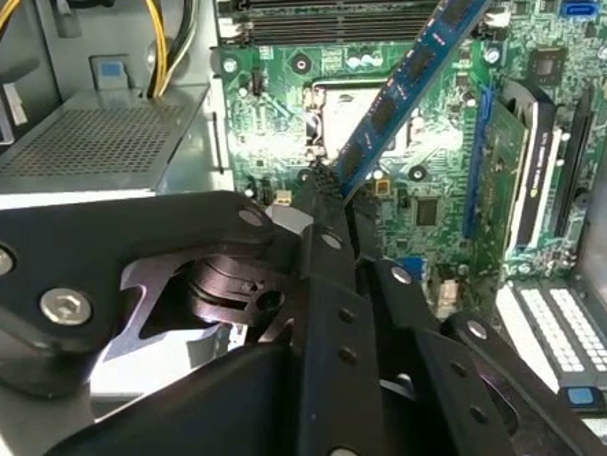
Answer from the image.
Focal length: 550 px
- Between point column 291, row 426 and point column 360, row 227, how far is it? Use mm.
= 74
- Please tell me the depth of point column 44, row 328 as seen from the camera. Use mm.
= 67
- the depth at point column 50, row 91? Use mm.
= 336
